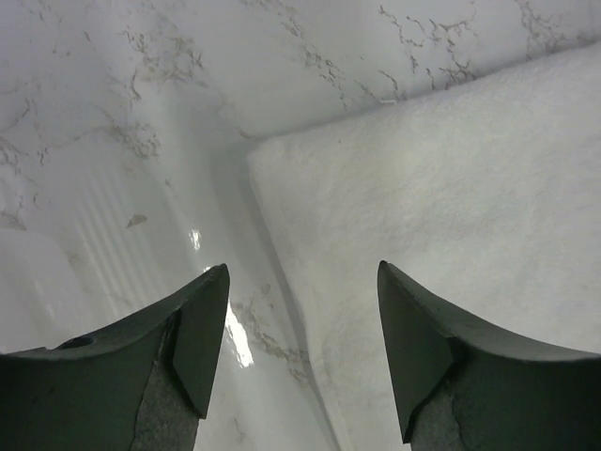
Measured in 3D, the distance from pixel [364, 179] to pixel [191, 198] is 10 cm.
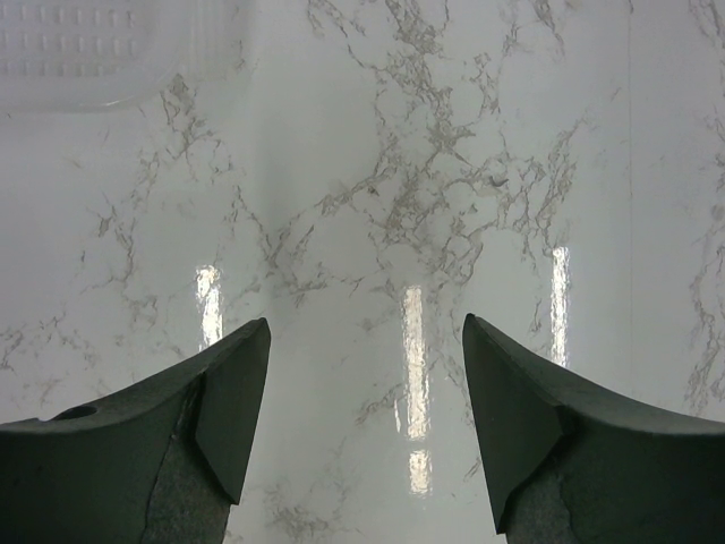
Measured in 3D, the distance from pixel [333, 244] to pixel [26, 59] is 21 cm.
